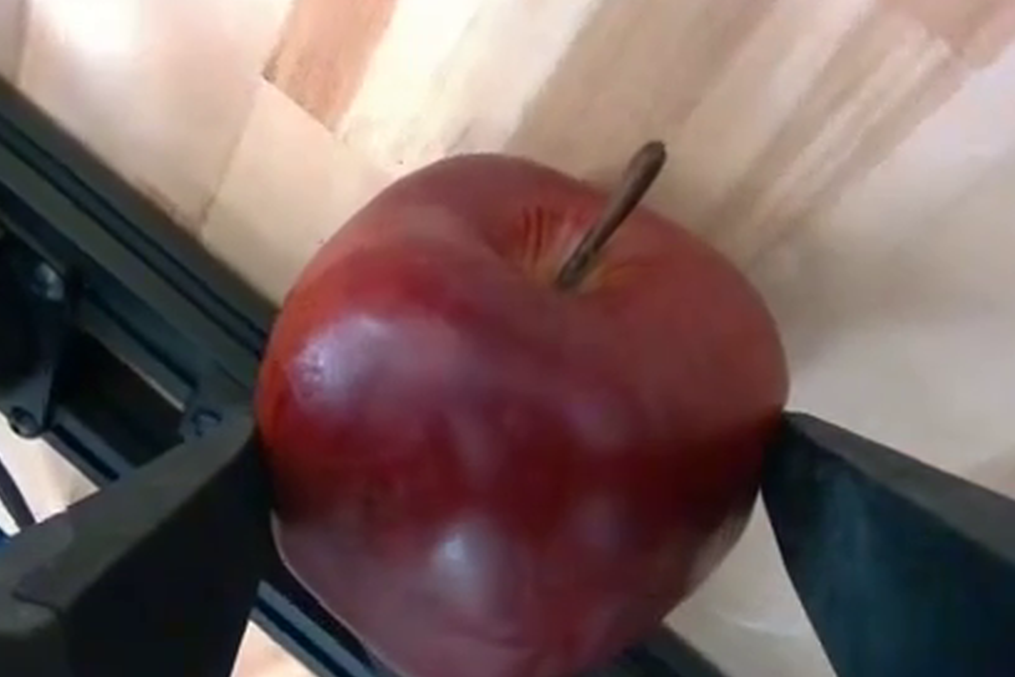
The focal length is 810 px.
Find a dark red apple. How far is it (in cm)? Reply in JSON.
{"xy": [518, 419], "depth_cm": 8.4}
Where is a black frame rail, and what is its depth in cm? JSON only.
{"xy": [120, 369], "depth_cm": 17.4}
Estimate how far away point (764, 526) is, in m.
0.134
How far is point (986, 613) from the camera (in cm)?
6.7
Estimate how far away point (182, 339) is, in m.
0.153
